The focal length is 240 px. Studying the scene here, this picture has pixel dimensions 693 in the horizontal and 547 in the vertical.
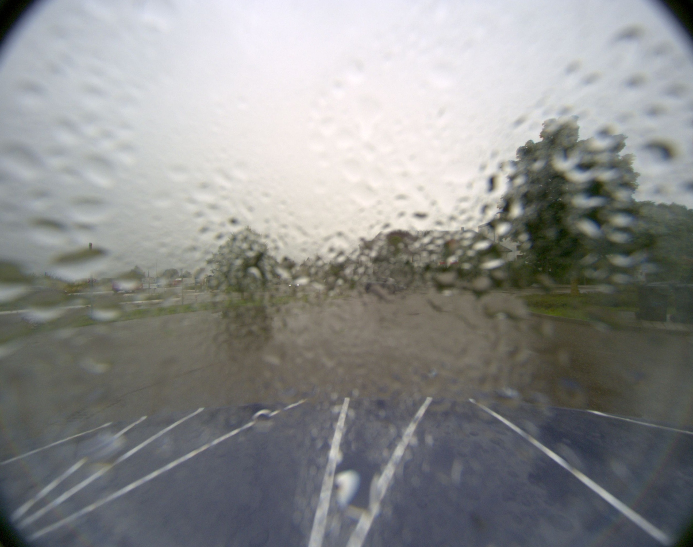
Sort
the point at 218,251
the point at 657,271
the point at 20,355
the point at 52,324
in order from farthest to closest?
the point at 657,271
the point at 218,251
the point at 52,324
the point at 20,355

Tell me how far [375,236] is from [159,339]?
53.8 m

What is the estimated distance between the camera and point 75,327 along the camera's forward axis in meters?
8.33

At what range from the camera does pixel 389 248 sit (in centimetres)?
3806

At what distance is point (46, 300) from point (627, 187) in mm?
38363

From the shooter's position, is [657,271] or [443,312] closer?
[443,312]

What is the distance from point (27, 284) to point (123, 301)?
22104mm

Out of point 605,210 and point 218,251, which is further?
point 218,251

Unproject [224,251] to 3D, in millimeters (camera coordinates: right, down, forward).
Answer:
(-8541, -1709, 16897)

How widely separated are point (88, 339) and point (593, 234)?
51.1ft

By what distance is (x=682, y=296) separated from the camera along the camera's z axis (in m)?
5.71

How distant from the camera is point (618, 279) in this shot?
28404mm

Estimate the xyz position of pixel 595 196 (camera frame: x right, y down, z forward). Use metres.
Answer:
(8.04, -2.57, 7.89)

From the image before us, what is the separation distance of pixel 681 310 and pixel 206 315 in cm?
1486

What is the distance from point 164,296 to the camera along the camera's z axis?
2542cm

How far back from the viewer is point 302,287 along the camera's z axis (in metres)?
41.9

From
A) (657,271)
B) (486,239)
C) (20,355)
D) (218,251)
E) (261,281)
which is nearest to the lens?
(20,355)

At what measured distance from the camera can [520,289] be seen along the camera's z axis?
96.5ft

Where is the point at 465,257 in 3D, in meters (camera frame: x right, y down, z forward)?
(16.27, -2.59, 33.65)

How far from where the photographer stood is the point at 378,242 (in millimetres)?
56775

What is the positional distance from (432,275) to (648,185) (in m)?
25.9

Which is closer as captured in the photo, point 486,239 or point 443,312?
point 443,312

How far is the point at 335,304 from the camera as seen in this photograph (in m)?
13.9
